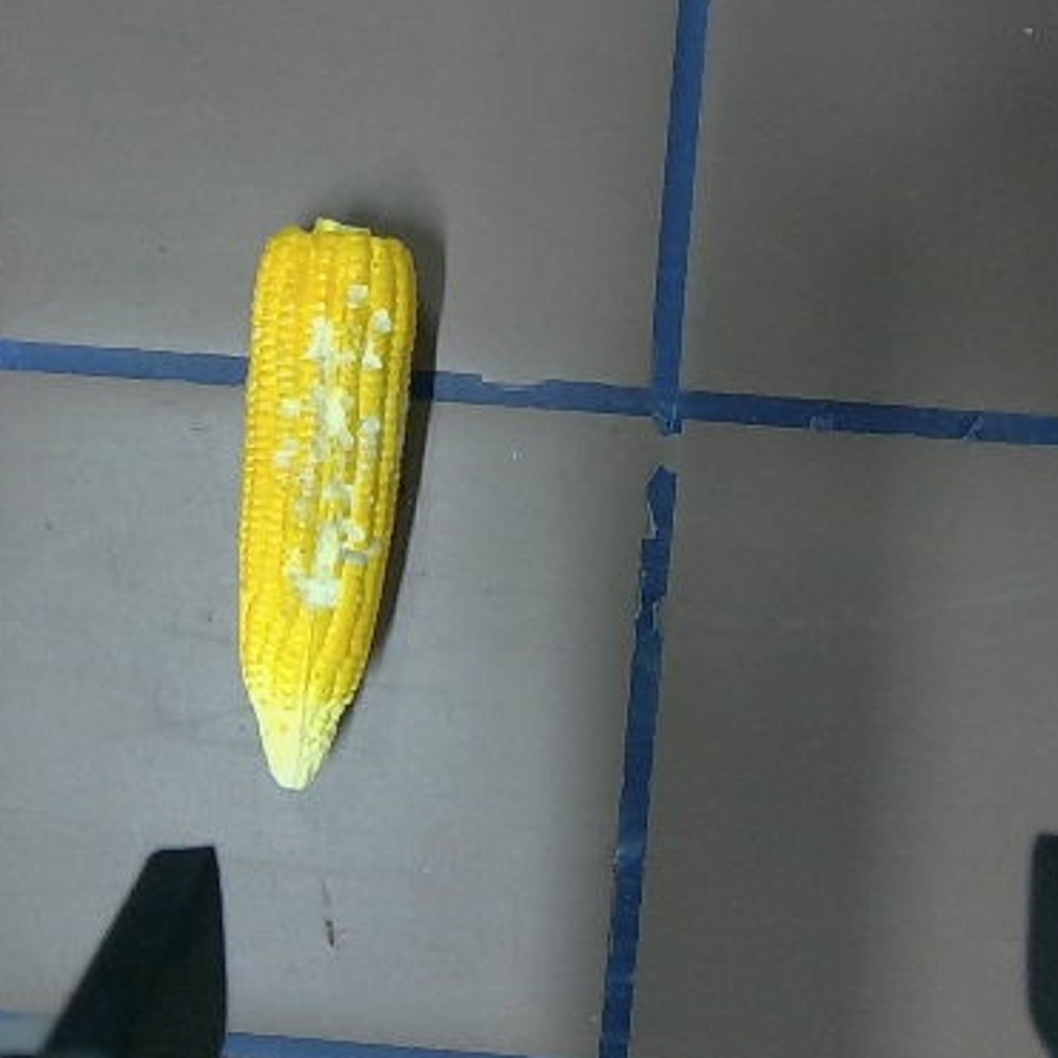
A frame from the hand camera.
[request] Looking at the picture, what's the actual width of the corn?
[reply] Width-wise, the corn comes in at 4.7 cm.
[request] Please tell me how long the corn is.
[reply] In real life, the corn is about 18.2 cm long.
[request] Find the depth of the corn.
[reply] The corn has a depth from the camera of 39.9 cm.
